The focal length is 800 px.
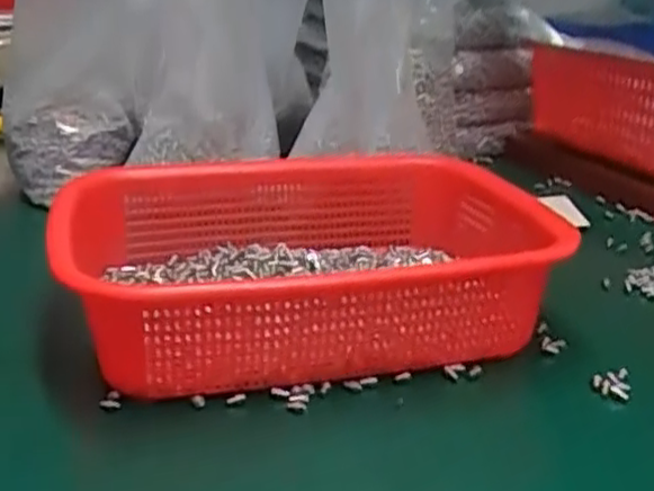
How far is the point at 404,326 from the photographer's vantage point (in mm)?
417

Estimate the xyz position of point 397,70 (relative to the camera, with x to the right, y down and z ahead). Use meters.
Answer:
(0.056, -0.138, 0.629)

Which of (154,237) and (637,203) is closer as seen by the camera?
(154,237)

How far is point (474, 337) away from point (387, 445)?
7.7 centimetres

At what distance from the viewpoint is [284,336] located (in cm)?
40.0

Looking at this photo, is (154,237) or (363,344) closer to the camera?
(363,344)

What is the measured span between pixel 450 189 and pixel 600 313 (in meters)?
0.133

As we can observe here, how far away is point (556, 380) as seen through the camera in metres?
0.449

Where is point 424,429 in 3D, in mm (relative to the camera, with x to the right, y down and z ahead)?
(51, 96, 415)

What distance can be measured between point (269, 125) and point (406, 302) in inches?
11.03

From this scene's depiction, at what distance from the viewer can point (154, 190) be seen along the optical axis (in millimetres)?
549

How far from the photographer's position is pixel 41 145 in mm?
699

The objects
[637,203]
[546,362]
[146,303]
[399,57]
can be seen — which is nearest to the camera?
[146,303]

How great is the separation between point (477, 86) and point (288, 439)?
1.741 feet

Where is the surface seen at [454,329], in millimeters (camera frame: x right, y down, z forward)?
(68, 45, 429)

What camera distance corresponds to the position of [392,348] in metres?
0.421

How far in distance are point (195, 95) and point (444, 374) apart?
1.088ft

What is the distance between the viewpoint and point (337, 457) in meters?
0.409

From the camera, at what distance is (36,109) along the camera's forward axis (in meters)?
0.723

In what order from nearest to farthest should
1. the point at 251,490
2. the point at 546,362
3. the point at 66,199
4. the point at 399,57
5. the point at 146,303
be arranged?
the point at 146,303 → the point at 251,490 → the point at 546,362 → the point at 66,199 → the point at 399,57

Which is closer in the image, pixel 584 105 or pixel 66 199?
pixel 66 199

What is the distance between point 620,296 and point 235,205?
272 millimetres

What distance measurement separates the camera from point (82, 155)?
69.3 centimetres
